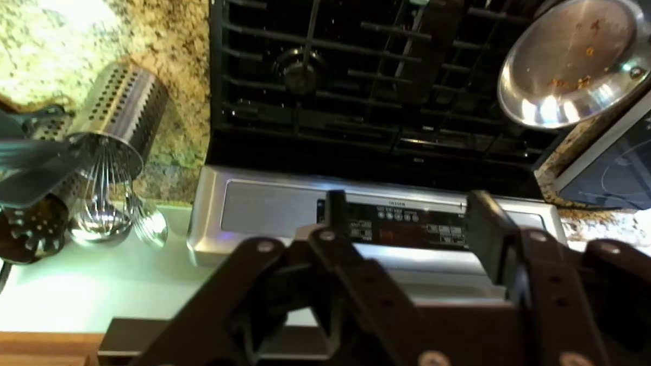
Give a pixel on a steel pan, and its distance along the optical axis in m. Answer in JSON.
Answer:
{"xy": [584, 52], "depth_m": 0.687}

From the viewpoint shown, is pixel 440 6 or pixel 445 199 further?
pixel 445 199

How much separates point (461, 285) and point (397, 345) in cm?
76.0

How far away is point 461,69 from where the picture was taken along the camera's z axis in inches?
28.23

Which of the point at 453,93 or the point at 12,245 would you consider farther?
the point at 453,93

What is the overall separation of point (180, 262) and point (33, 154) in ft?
0.998

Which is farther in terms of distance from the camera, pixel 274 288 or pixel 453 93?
pixel 453 93

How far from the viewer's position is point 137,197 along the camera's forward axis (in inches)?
26.80

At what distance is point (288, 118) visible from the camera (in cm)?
82.0

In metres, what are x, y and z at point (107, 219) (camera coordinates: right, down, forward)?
(-0.358, 0.060, 0.667)

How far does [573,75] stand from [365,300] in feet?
2.599

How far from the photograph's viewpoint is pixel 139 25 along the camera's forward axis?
2.207 ft

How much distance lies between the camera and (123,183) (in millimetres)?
674

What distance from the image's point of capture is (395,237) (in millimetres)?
742

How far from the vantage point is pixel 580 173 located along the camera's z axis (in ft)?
2.927

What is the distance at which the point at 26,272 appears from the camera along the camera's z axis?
71.5 cm

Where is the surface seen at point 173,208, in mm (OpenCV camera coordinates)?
(-320, 53, 852)

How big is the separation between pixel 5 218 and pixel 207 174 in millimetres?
300
